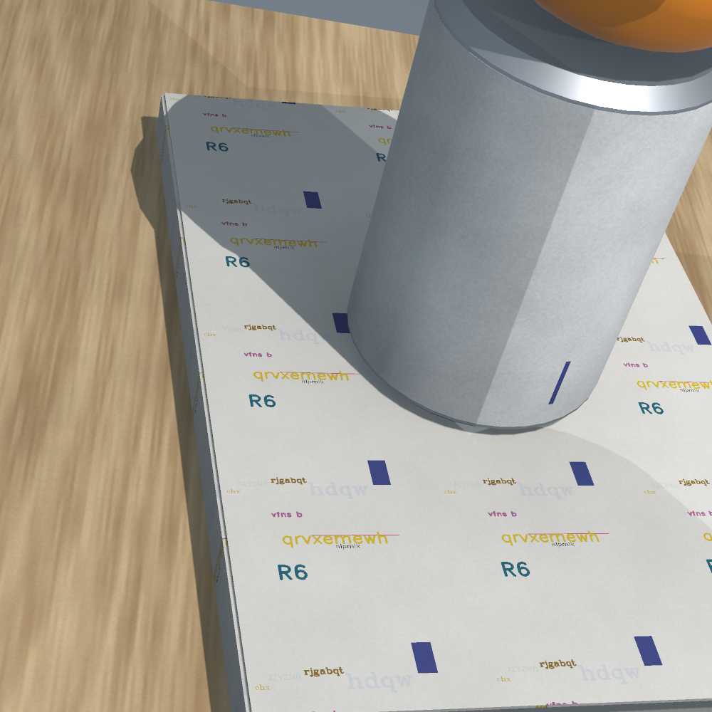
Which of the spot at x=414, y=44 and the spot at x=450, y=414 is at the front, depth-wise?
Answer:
The spot at x=450, y=414, by the look of it.
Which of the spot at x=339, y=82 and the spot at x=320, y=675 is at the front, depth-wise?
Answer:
The spot at x=320, y=675, by the look of it.
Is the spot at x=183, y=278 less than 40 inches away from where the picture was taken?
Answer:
Yes
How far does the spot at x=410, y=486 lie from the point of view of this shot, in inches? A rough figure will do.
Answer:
14 inches, roughly.
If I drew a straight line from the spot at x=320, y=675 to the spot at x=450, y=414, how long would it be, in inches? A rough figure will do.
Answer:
Close to 3 inches.
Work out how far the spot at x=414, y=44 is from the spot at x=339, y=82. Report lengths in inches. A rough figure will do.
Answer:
Approximately 2 inches.
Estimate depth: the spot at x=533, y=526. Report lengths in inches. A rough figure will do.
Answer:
Maybe 14 inches.
